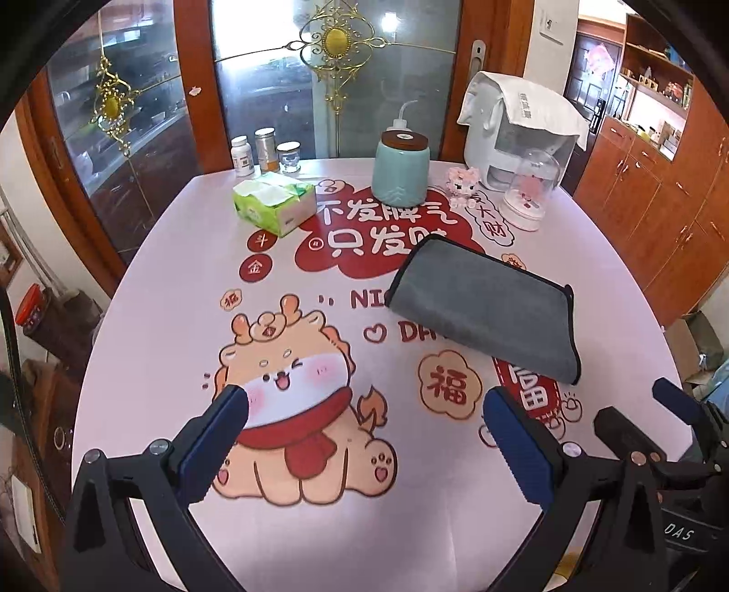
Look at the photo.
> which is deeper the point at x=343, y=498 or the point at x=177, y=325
the point at x=177, y=325
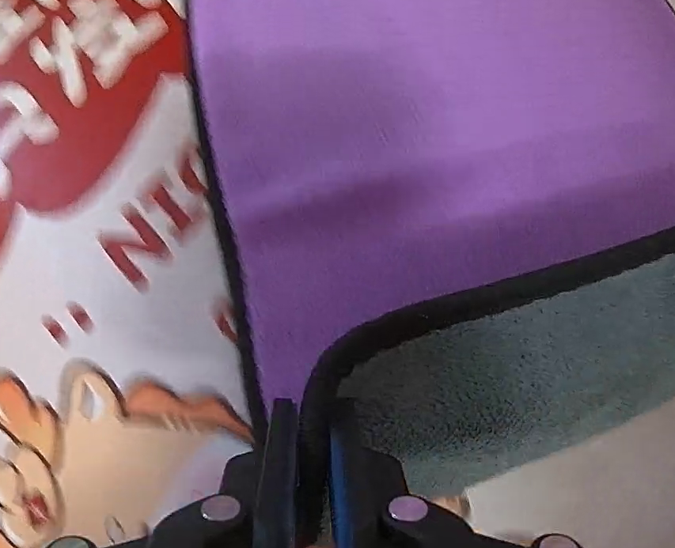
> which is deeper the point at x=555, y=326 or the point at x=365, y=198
the point at x=365, y=198
